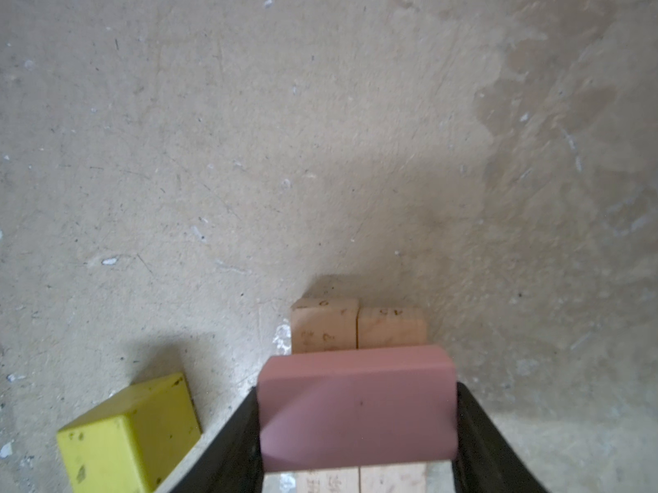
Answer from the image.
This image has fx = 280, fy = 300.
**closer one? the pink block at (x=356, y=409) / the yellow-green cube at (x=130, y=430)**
The pink block.

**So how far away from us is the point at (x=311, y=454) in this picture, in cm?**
~7.9cm.

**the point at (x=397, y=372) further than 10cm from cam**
Nope.

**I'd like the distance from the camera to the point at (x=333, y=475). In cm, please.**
~10.6cm.

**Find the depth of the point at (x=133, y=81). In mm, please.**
~125mm.

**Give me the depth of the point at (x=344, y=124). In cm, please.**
~11.0cm.

